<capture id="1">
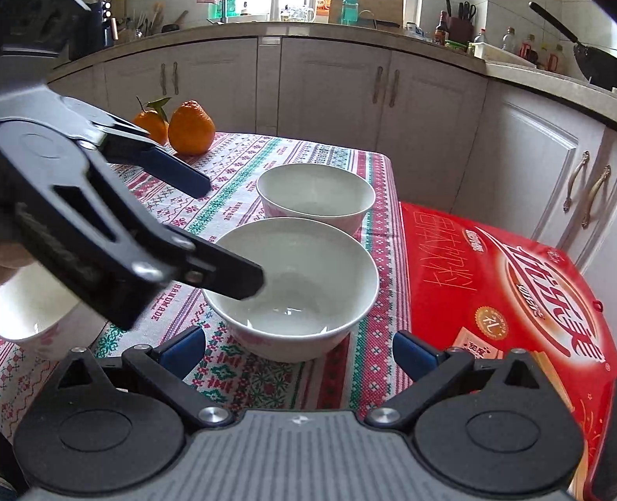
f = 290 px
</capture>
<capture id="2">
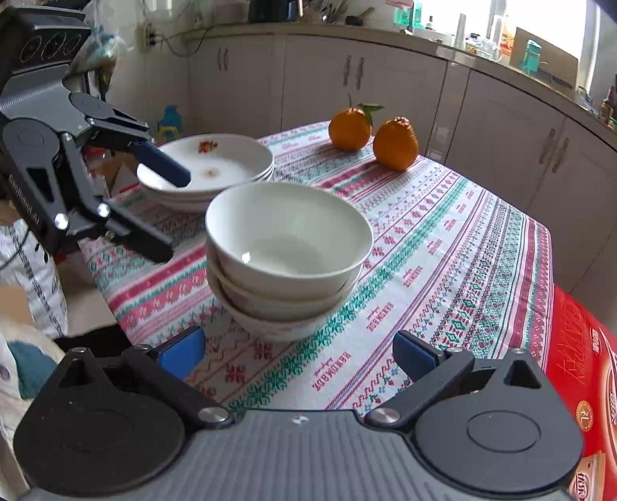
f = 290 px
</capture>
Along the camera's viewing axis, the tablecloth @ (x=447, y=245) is 34.1 centimeters out.
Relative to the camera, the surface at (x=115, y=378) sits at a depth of 7.5 centimeters.
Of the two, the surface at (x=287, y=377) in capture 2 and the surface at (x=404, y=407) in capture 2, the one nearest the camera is the surface at (x=404, y=407) in capture 2.
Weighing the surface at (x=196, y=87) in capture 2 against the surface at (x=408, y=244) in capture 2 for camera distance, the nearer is the surface at (x=408, y=244) in capture 2.
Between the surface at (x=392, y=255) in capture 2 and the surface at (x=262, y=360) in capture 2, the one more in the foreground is the surface at (x=262, y=360) in capture 2.
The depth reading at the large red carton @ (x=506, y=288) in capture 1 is 27.0 centimeters.
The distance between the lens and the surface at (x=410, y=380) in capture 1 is 17.4 centimeters.
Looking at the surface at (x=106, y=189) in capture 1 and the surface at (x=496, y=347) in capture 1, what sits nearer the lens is the surface at (x=106, y=189) in capture 1.
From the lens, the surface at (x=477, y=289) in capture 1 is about 26.7 centimeters away.
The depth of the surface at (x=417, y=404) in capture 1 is 5.8 centimeters.
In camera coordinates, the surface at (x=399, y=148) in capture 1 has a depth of 101.7 centimeters.
